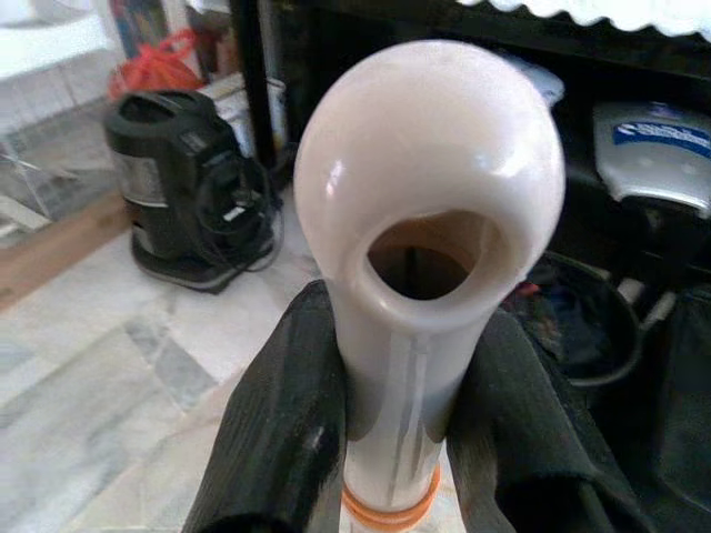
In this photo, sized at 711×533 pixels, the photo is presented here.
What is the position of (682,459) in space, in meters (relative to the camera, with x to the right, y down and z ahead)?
(0.422, 0.256, 0.595)

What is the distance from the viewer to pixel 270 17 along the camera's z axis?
1082 mm

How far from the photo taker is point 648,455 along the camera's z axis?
615 mm

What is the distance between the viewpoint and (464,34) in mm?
718

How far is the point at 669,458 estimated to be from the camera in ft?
1.96

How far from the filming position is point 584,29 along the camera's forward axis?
64.1 centimetres

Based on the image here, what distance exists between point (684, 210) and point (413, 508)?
0.71 meters

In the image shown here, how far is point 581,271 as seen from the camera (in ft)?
2.62

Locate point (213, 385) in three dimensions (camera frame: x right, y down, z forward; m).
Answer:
(-0.288, 0.237, 0.885)

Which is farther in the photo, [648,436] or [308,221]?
[648,436]

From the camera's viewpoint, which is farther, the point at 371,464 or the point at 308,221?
the point at 371,464

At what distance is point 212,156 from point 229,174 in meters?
0.05

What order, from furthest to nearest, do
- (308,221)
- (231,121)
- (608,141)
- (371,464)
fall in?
(231,121), (608,141), (371,464), (308,221)

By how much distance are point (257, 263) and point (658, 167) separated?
81.4cm

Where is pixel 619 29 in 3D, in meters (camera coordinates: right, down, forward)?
(0.356, -0.325, 0.625)

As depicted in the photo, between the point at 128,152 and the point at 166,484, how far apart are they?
0.61m

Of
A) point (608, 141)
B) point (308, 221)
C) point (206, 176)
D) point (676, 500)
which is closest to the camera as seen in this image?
point (308, 221)

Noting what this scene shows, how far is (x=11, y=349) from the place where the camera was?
36.72 inches

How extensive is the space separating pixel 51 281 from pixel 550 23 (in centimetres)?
115.3

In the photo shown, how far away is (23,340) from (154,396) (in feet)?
1.11

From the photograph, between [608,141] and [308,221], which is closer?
[308,221]

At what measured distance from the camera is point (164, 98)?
3.019 ft

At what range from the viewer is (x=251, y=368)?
7.0 cm
